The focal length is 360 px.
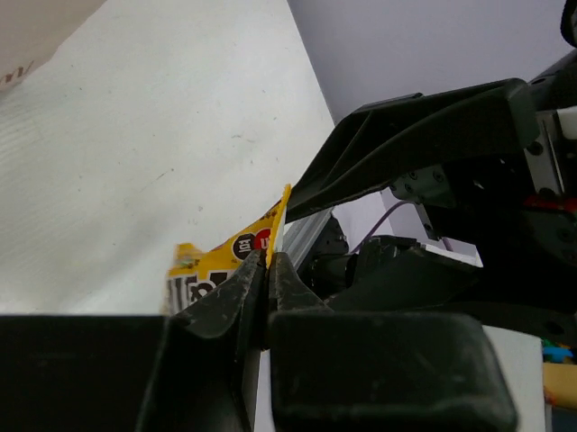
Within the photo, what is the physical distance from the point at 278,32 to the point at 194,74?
0.617ft

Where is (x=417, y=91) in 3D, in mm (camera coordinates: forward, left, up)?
(569, -220, 207)

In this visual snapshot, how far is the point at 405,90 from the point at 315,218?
0.864 ft

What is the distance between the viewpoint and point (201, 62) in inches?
14.86

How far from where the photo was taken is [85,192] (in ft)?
0.891

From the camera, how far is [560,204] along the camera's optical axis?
5.25 inches

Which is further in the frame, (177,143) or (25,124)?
(177,143)

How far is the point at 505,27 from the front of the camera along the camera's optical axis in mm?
473

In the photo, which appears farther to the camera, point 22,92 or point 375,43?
point 375,43

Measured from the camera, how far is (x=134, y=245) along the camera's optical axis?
11.82 inches

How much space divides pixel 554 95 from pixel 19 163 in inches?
12.36

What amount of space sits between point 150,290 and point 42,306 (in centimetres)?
8.3

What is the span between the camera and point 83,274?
26.5 cm

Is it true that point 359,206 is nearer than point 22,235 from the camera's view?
No

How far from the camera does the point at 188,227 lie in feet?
1.137

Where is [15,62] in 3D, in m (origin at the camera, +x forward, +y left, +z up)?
(0.181, 0.137, 0.081)

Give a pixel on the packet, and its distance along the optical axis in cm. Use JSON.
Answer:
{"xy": [217, 268], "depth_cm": 18.1}

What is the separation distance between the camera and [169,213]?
1.084ft
